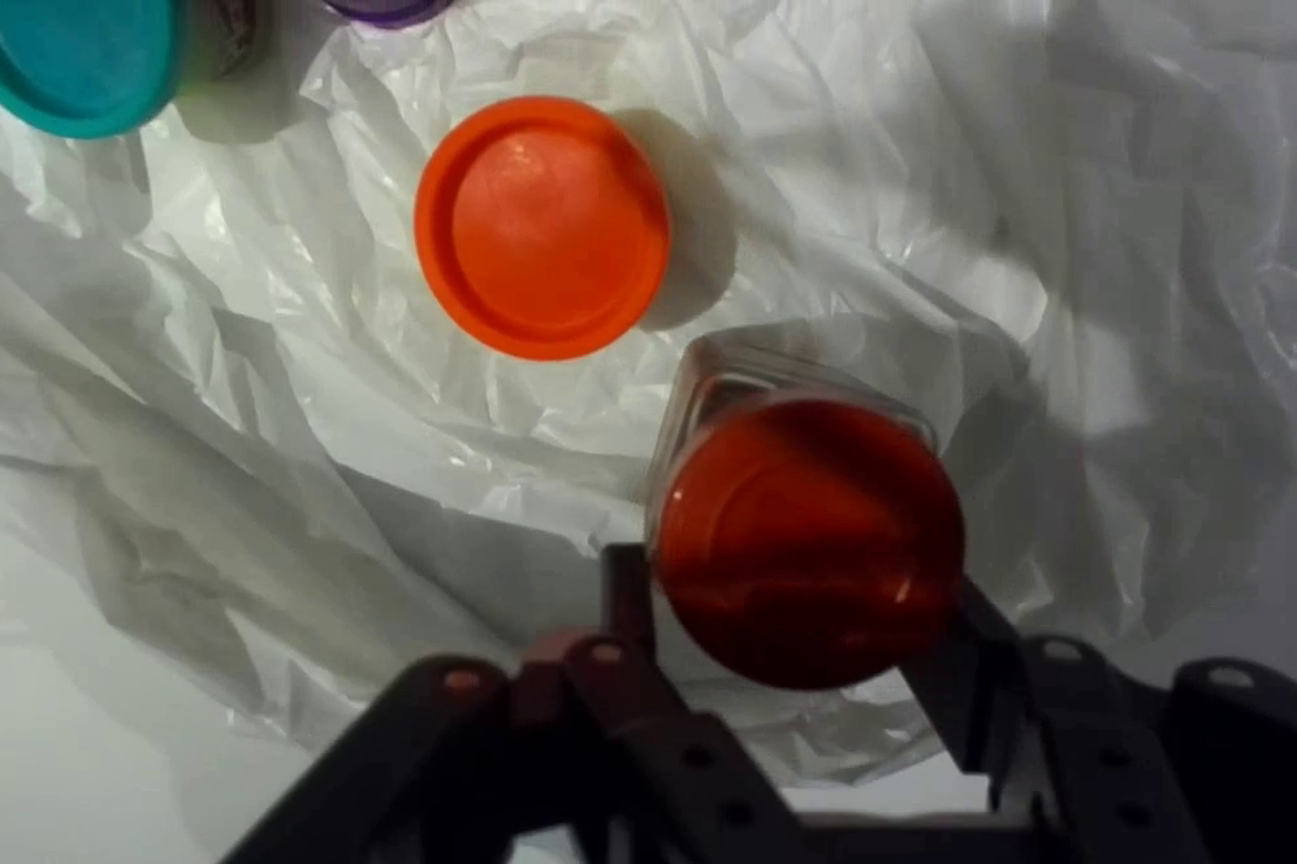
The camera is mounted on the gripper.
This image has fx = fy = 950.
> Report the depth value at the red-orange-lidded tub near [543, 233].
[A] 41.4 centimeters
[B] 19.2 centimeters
B
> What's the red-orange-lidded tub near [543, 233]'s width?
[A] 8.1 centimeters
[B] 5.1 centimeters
B
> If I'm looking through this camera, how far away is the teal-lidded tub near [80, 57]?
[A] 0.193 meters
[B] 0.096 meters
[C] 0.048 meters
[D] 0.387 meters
A
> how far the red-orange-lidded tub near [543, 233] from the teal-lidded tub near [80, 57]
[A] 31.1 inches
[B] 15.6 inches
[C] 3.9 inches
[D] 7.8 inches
C
